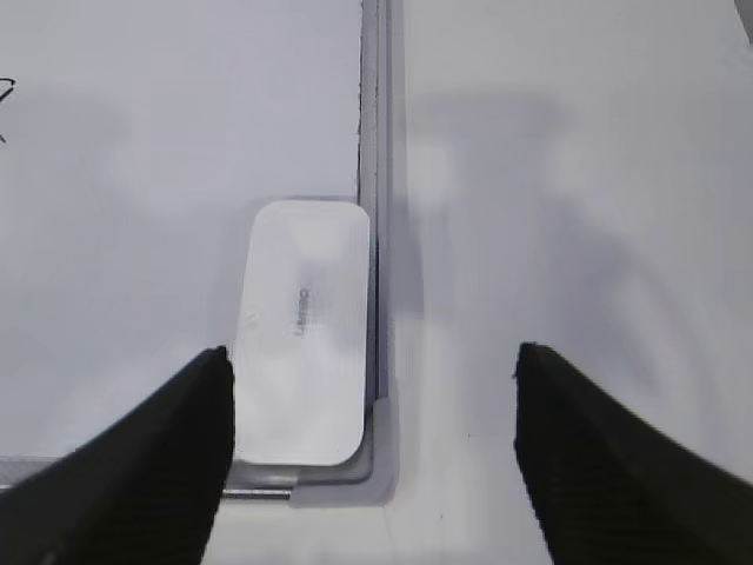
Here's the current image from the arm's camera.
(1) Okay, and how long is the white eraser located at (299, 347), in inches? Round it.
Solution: 5 in
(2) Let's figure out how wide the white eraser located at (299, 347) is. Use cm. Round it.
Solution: 6 cm
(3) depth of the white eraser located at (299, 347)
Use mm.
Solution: 266 mm
